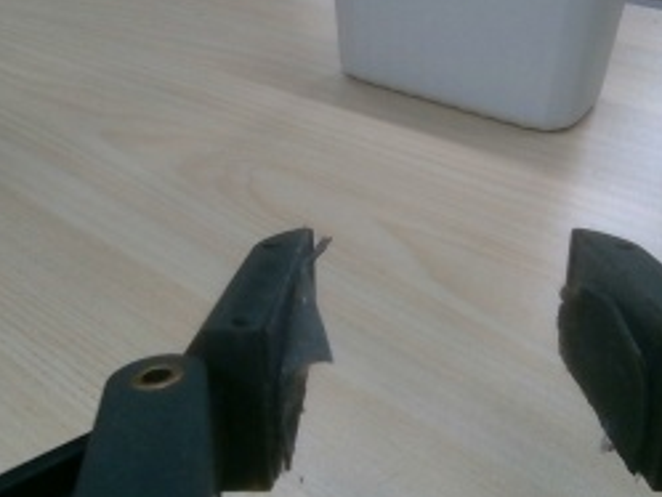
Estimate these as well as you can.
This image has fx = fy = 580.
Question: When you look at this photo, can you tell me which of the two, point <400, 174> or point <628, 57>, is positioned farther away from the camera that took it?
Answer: point <628, 57>

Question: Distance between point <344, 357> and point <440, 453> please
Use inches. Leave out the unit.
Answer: 1.7

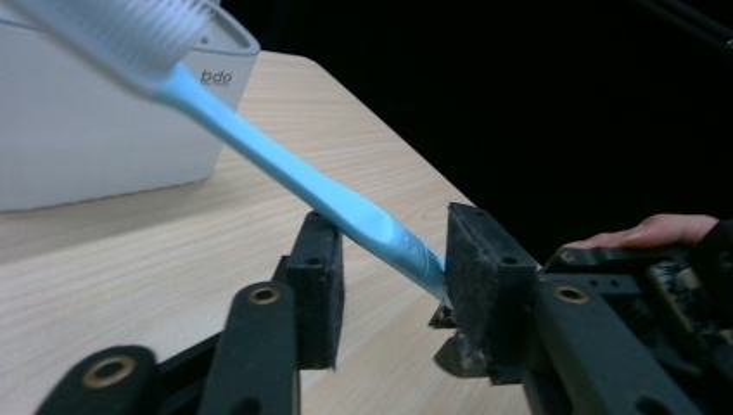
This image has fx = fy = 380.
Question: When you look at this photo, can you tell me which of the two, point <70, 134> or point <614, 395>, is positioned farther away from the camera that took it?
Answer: point <70, 134>

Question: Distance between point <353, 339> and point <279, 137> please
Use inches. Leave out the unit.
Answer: 9.1

